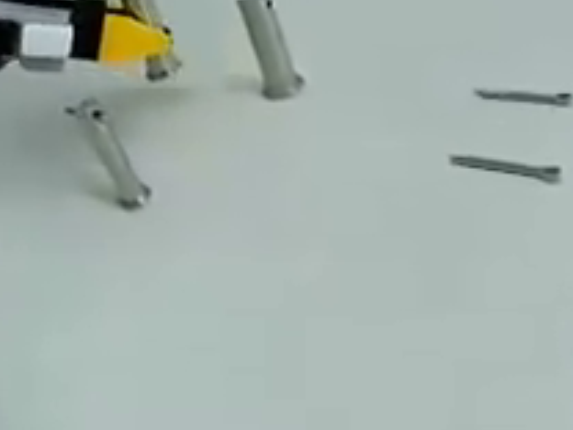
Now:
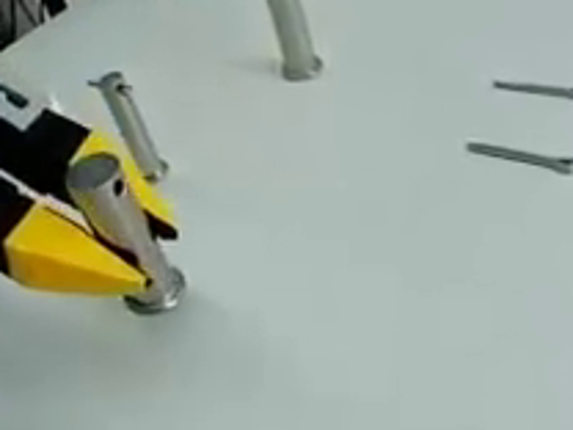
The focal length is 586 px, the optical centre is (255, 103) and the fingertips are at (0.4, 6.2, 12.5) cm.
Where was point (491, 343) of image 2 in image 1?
[480, 356]
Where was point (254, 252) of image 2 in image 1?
[240, 269]
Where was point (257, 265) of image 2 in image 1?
[243, 284]
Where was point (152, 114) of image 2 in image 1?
[131, 139]
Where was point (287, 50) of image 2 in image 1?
[267, 69]
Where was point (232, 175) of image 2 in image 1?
[216, 193]
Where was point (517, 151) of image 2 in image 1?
[502, 162]
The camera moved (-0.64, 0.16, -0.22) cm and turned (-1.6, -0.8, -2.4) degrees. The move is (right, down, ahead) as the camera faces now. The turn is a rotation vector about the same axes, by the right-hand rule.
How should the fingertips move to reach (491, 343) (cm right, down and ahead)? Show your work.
In image 1: (480, 356)
Lens distortion: too large to triangulate
Estimated depth ≈ 17.6 cm
Right of the camera ≈ 8.0 cm
Down from the camera ≈ 8.2 cm
Offset = (right, down, depth) − fingertips = (8.0, 8.2, 17.6) − (0.4, 6.2, 12.5) = (7.6, 2.0, 5.1) cm
Would the fingertips close on that exact spot? no
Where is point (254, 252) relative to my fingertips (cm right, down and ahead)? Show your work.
In image 1: (240, 269)
Lens distortion: too large to triangulate
Estimated depth ≈ 24.8 cm
Right of the camera = (x − centre x) × depth / focal length = (254 − 255) × 24.8 / 586 = 0.0 cm
Down from the camera = (y − centre y) × depth / focal length = (252 − 103) × 24.8 / 586 = 6.3 cm
Offset = (right, down, depth) − fingertips = (0.0, 6.3, 24.8) − (0.4, 6.2, 12.5) = (-0.4, 0.1, 12.3) cm
Would the fingertips close on that exact spot? no
